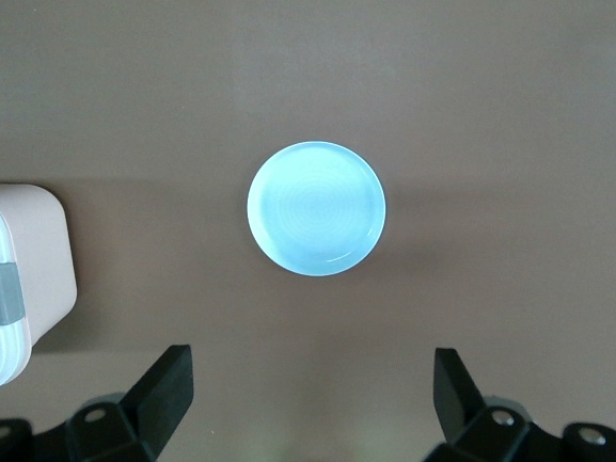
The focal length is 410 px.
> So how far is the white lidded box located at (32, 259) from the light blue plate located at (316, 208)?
13 inches
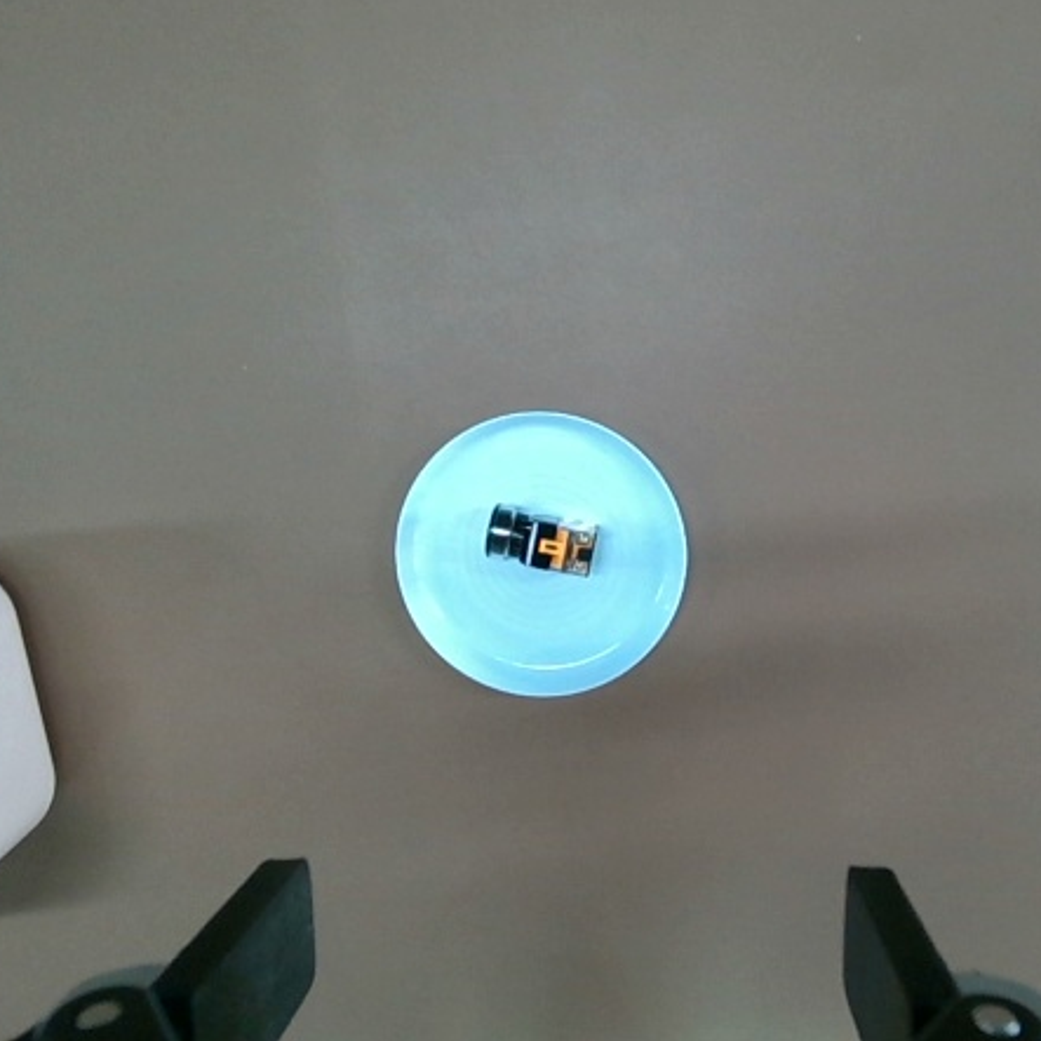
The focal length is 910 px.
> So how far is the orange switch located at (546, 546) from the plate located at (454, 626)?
3 inches
